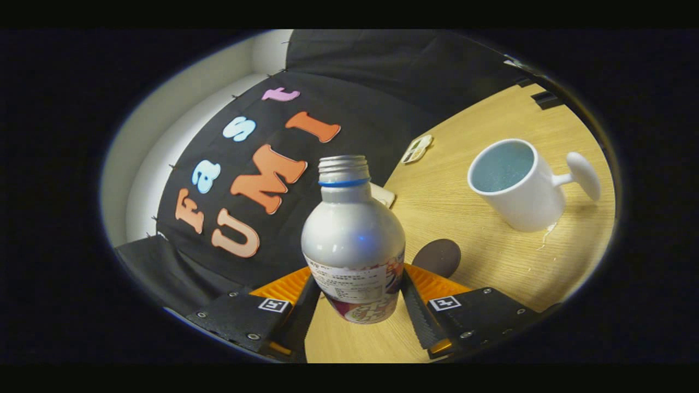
The spot at pixel column 455, row 204: more than 0.5 m from the lens or not? Write 1 for yes and 0 for no.
Answer:
0
how far the spot at pixel column 392, row 147 from the spot at pixel column 455, row 204
Answer:
Approx. 0.539 m.
I want to know how far the spot at pixel column 217, row 220 is from the camera.
Answer:
Approx. 0.611 m.
What's the camera's distance to the spot at pixel column 203, row 182?
Answer:
Approx. 0.589 m.
What's farther from the viewpoint: the spot at pixel column 321, row 234 or the spot at pixel column 392, row 147?
Answer:
The spot at pixel column 392, row 147.
Let me check the distance from the spot at pixel column 324, row 119 to the spot at pixel column 227, row 203.
Answer:
Approx. 0.562 m.
